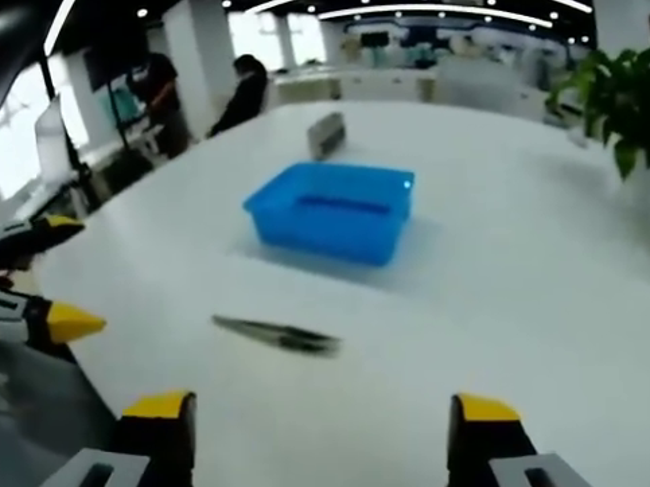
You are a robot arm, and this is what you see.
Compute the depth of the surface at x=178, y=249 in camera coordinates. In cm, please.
36.4 centimeters
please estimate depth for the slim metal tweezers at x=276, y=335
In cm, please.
23.3 centimeters
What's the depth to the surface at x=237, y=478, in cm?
13.6 centimeters
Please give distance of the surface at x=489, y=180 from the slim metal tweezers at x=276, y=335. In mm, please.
399 millimeters
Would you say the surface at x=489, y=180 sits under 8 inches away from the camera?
No
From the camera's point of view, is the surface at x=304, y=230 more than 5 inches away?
Yes
